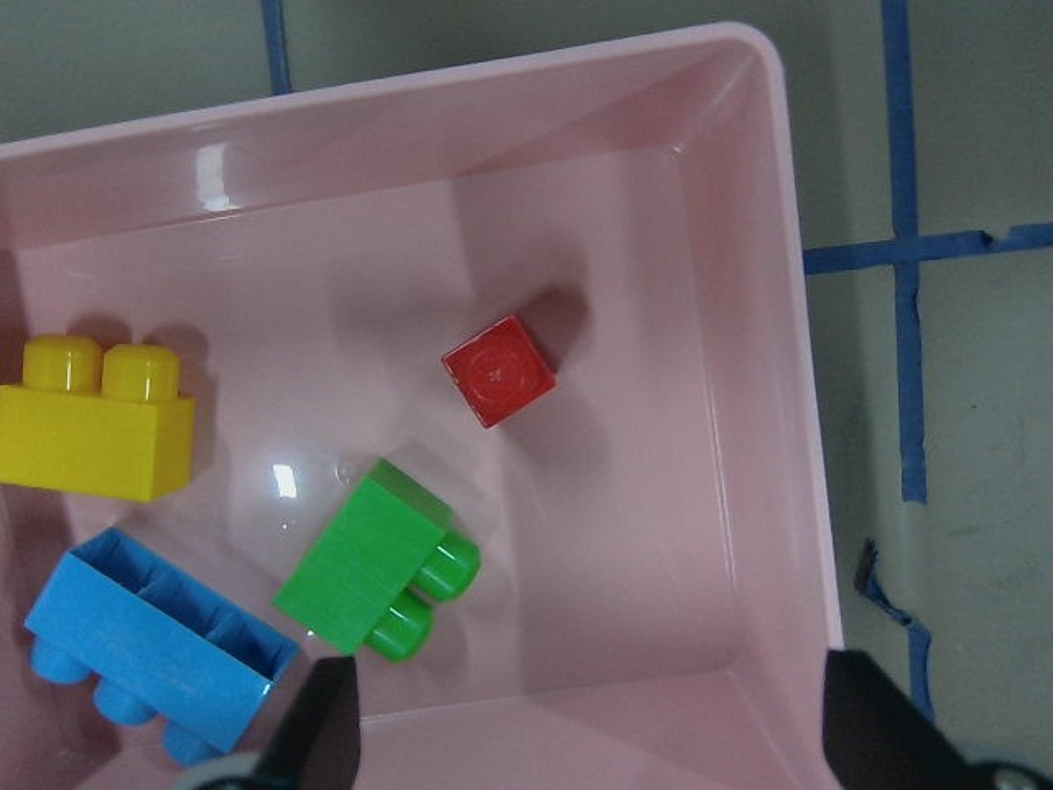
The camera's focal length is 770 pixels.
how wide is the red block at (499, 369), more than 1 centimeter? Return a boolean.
true
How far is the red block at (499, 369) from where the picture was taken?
28.3 centimeters
